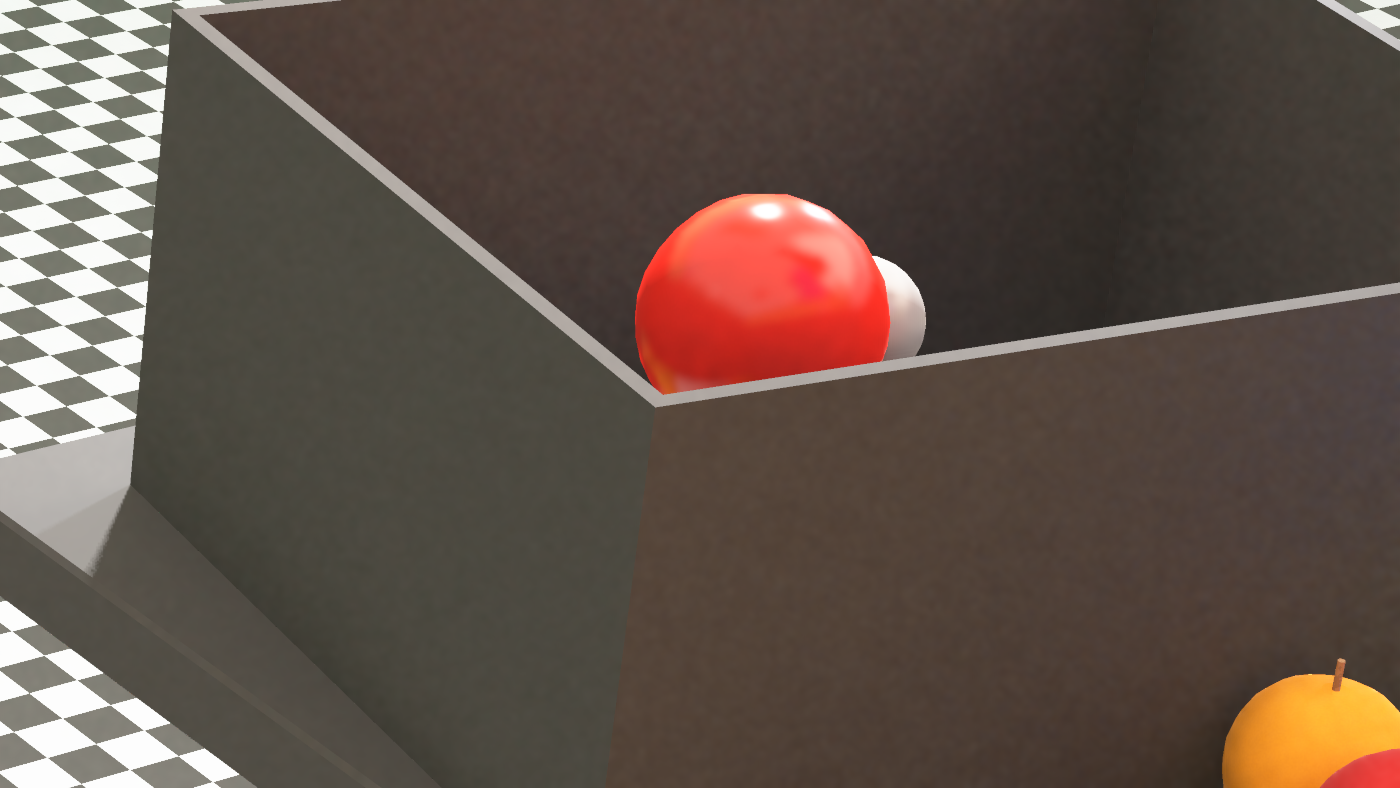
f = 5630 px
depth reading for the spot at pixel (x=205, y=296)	5.9 ft
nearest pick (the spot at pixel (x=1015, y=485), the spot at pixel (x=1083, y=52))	The spot at pixel (x=1015, y=485)
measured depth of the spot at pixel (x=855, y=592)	5.4 ft
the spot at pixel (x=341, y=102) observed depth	6.0 ft
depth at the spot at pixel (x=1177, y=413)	5.5 ft
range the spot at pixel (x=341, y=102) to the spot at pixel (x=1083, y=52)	1.0 ft
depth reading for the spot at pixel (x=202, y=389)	6.0 ft
